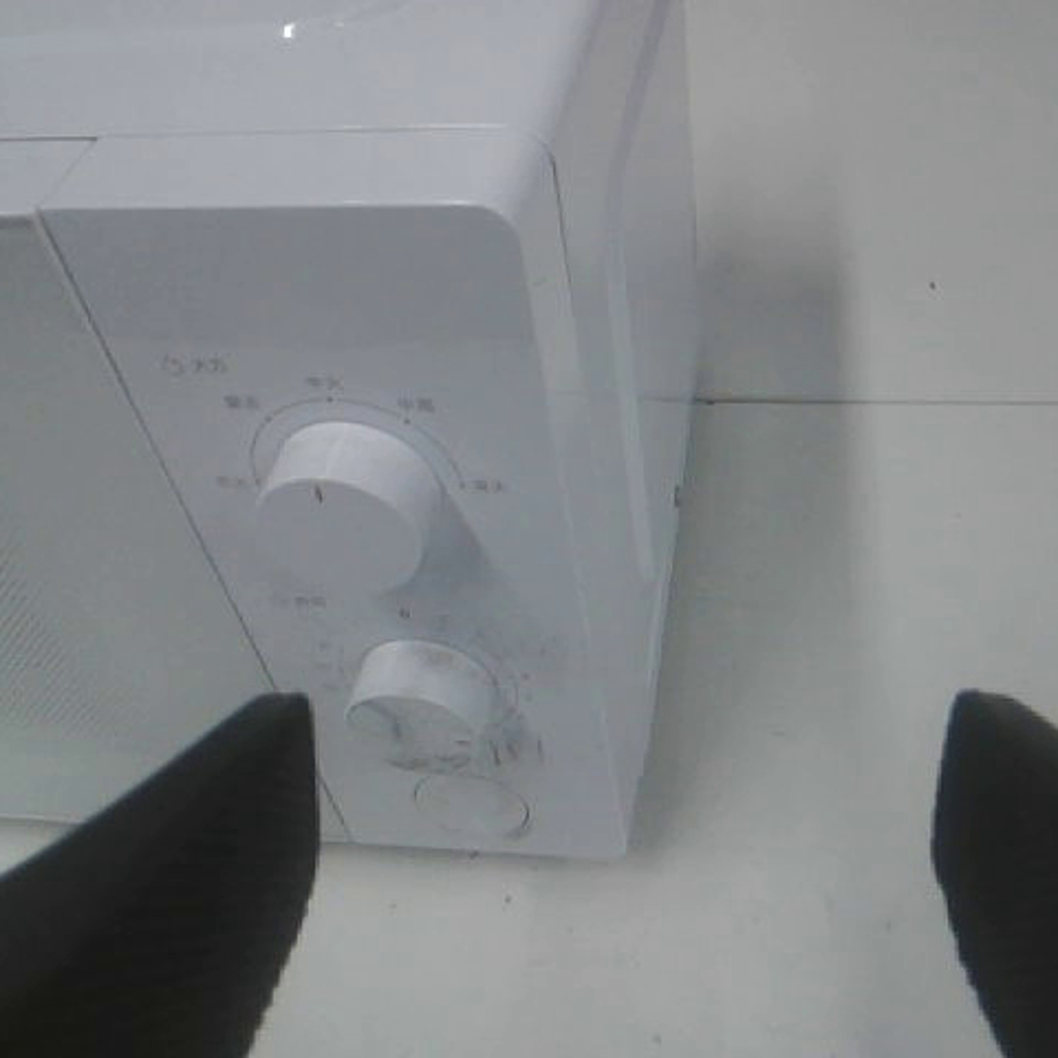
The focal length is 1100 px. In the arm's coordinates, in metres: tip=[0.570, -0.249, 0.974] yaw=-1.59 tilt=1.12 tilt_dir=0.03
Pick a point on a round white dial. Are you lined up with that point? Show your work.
Round white dial: at (349, 501)
Going straight down, the gripper lands: below the picture
Gap right in the picture: about -0.062 m
Gap up in the picture: about 0.097 m
Picture right, in the arm's axes = (cos(yaw), sin(yaw)) = (cos(-1.59), sin(-1.59)) = (-0.019, -1.000)
Picture up, in the arm's axes = (-sin(yaw), cos(yaw)) = (1.000, -0.019)
Move = gap right * picture right + gap up * picture up = -0.062 * (-0.019, -1.000) + 0.097 * (1.000, -0.019) = (0.098, 0.060) m
Target = tip + move = (0.570, -0.249) + (0.098, 0.060) = (0.668, -0.189) m
Length of the move = sqrt(0.098^2 + 0.060^2) = 0.115 m
Lined up (within 0.02 m)? 0.115 >= 0.02, so no
